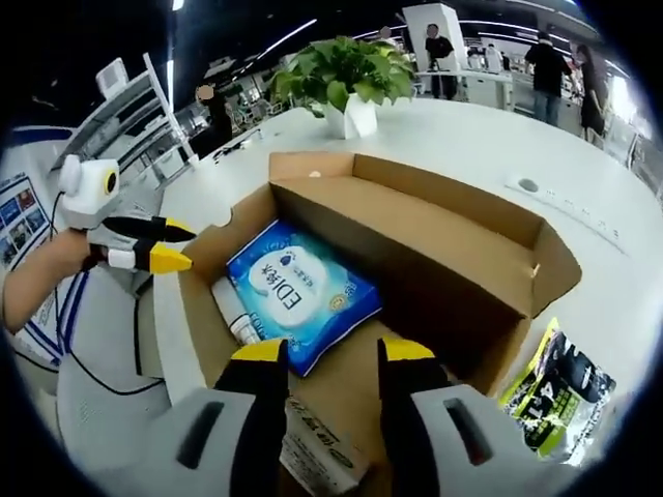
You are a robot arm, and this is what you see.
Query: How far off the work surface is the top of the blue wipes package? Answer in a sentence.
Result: Measured up from the work surface, the highest point of the blue wipes package is at 1.4 in.
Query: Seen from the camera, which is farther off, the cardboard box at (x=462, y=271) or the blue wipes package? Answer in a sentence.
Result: Of the two, the cardboard box at (x=462, y=271) and the blue wipes package, the farther is the blue wipes package.
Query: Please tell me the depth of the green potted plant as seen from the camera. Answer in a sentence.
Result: The distance between the lens and the green potted plant is 15.6 in.
